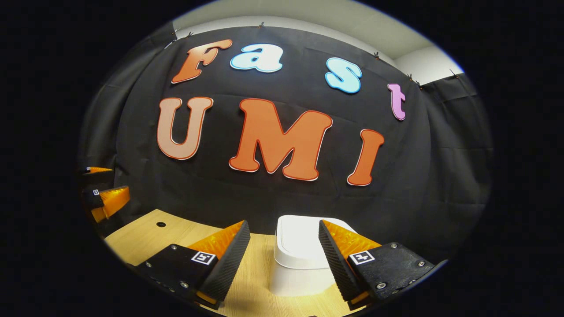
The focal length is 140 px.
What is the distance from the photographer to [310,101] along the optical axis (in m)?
0.473

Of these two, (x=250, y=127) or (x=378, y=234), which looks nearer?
(x=250, y=127)

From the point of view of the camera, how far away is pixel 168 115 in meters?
0.404

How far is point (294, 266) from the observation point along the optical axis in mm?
193

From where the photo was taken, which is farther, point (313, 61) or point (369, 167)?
point (369, 167)

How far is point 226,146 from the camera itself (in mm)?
464

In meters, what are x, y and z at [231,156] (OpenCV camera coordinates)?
(-0.180, -0.025, 0.475)

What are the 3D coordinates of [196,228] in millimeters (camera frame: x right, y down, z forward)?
(-386, 335, 483)

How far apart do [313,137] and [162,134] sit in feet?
2.011

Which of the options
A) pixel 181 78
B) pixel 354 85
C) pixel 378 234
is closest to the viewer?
pixel 181 78

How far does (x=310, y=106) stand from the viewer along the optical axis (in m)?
0.477

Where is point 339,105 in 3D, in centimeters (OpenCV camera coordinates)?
(22.2, -25.5, 49.2)

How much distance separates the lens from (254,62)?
0.410m

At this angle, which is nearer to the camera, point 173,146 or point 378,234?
point 173,146

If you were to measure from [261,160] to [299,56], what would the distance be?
0.514 meters

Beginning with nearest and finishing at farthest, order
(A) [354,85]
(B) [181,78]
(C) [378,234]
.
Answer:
(B) [181,78], (A) [354,85], (C) [378,234]

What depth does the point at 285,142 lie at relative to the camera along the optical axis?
0.486 meters

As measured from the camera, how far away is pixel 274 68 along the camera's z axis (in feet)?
1.404

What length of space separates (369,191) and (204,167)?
74.4 cm

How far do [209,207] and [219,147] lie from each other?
29.2cm

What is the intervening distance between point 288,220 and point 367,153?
1.533ft

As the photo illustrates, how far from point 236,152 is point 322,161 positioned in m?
0.317

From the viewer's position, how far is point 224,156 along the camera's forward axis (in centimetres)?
47.2
